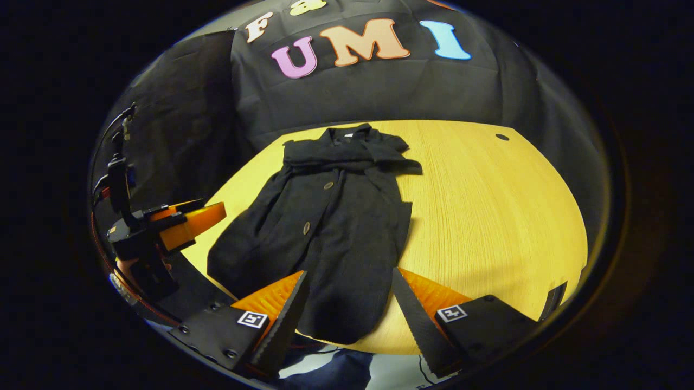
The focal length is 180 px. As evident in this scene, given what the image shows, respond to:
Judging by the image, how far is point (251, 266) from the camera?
0.207 meters

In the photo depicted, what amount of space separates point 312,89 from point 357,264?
0.958m

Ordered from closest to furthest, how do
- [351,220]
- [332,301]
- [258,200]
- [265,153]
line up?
[332,301] < [351,220] < [258,200] < [265,153]

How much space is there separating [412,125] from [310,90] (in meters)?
0.592

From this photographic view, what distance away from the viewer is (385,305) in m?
0.147

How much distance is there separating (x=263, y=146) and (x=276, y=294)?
1.300 metres

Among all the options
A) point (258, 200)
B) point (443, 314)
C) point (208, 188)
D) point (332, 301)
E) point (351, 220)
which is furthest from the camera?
point (208, 188)

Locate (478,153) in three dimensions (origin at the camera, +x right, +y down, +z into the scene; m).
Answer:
(0.323, -0.158, 0.315)

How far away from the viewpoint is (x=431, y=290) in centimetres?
9.8

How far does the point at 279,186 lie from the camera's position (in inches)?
13.08

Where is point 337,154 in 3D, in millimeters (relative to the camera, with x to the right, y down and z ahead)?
(-11, -126, 329)

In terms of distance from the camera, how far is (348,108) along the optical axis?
2.404ft

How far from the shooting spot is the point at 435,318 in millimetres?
67

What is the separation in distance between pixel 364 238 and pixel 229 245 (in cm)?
20.3

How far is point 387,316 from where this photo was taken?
14.2cm

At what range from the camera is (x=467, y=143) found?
360mm

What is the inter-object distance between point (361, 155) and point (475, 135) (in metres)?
0.416

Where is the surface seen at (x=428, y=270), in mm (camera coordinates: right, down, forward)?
(91, 71, 166)

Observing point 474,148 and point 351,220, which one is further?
point 474,148

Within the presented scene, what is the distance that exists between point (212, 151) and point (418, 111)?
3.897 ft

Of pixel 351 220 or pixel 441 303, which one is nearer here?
pixel 441 303

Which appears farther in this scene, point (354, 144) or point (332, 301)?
point (354, 144)

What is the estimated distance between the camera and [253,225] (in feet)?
0.869
